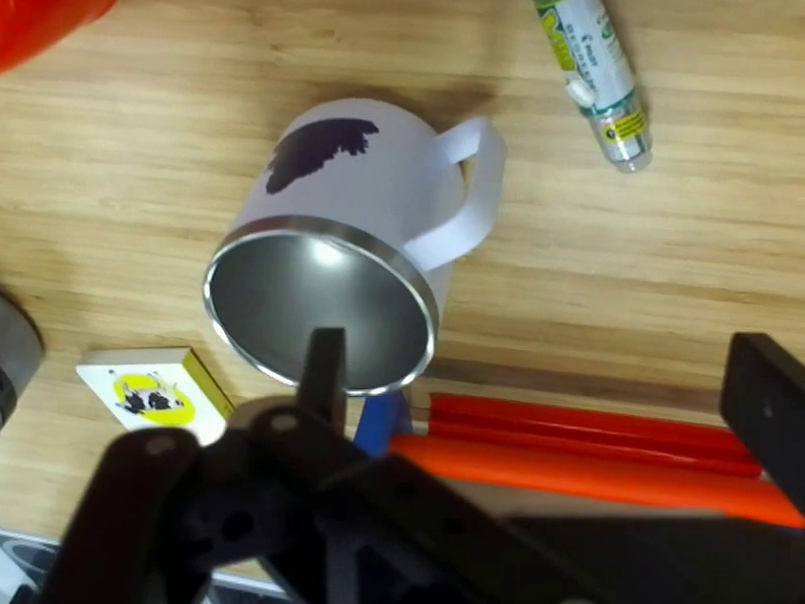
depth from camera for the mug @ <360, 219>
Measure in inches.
around 9.5 inches

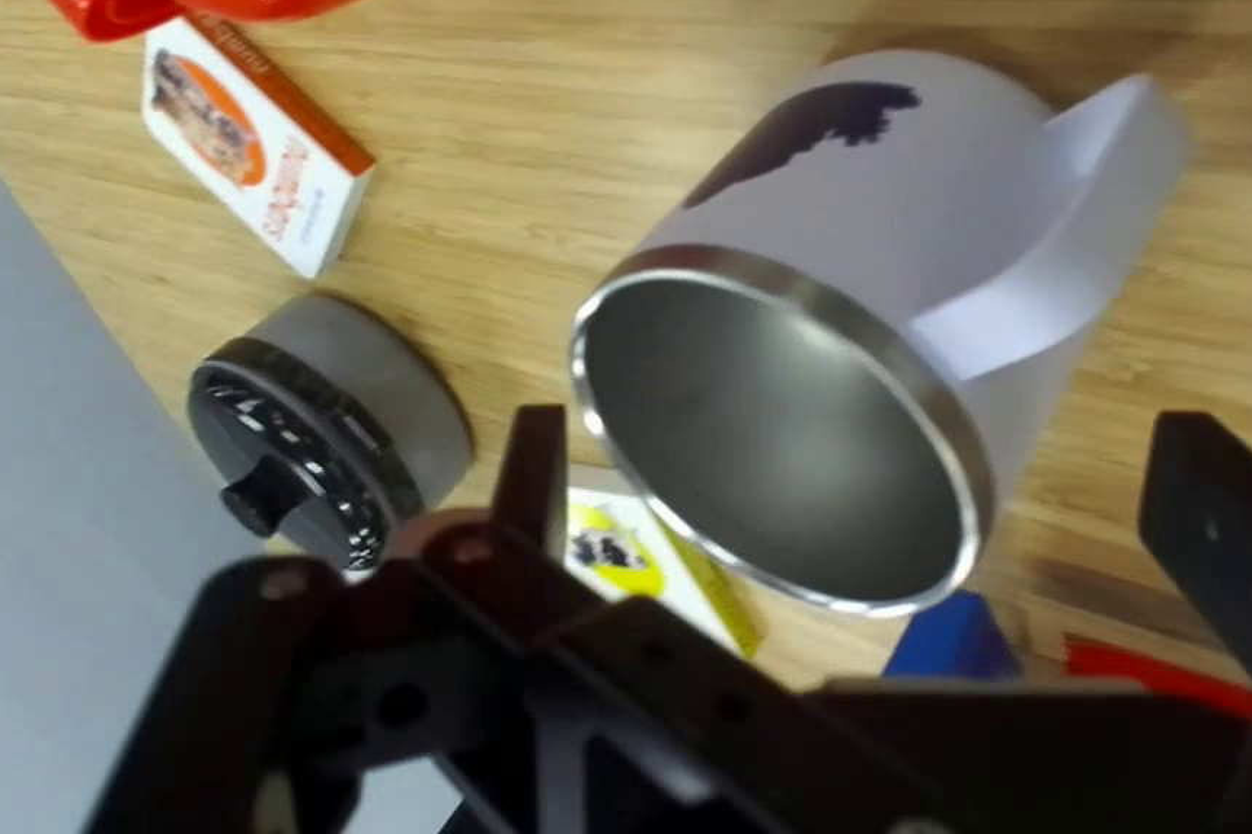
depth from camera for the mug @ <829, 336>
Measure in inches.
around 7.1 inches

